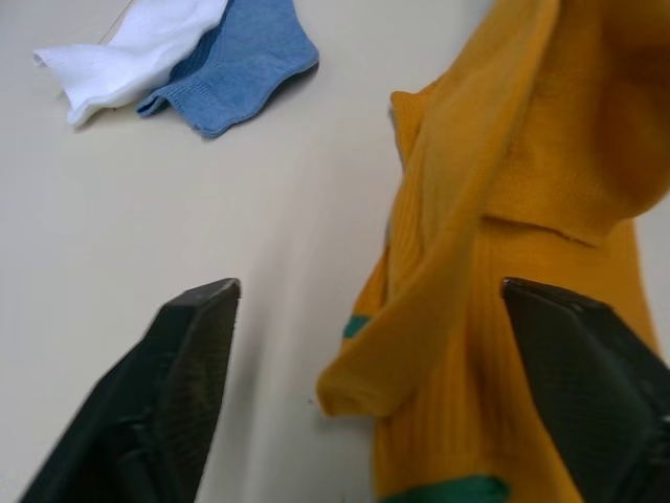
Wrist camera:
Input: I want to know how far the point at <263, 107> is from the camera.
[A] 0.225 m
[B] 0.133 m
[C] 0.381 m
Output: A
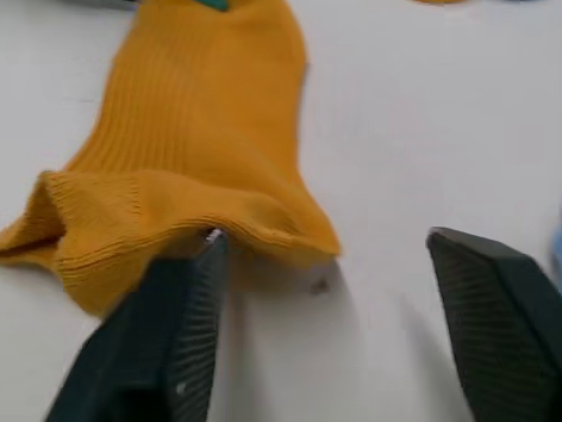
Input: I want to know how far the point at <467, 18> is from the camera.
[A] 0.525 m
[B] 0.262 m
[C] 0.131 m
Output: B
